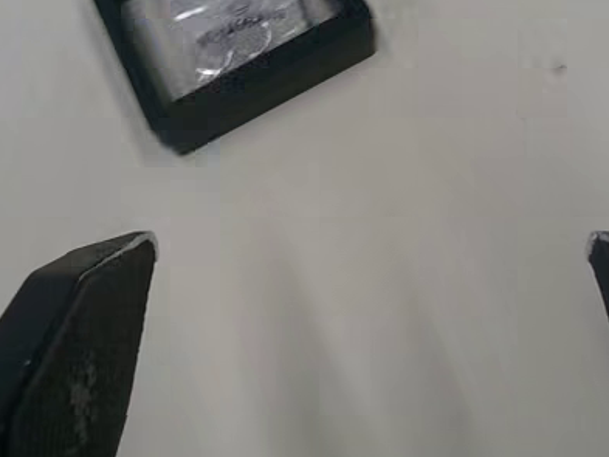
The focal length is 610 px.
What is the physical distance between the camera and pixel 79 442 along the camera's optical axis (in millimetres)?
70

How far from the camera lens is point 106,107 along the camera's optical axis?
0.611 feet

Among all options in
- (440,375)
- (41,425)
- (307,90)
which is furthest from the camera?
(307,90)

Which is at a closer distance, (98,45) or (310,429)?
(310,429)

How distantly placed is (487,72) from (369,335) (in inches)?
3.13

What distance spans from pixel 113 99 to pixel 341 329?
0.098 metres

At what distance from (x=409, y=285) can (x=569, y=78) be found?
2.85 inches

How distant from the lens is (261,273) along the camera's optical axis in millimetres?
164

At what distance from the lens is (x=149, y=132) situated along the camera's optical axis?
18.1cm

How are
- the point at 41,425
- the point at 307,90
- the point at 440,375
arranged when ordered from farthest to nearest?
the point at 307,90, the point at 440,375, the point at 41,425

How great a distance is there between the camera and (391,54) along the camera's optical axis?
0.574ft

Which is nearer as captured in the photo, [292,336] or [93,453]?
[93,453]

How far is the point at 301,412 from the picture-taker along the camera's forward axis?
0.502 feet

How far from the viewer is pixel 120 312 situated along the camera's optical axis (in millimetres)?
84

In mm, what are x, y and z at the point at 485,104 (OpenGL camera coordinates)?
(50, 34, -166)

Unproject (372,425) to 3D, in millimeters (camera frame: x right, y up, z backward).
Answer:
(16, -47, -150)

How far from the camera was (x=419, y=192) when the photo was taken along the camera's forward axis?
16.2 centimetres

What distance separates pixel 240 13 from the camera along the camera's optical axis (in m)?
0.183

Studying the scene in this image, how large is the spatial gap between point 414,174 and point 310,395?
0.063 metres

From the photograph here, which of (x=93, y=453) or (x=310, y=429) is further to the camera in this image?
(x=310, y=429)

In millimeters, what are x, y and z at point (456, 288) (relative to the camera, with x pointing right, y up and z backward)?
(38, -15, -154)

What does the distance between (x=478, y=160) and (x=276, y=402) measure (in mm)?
81
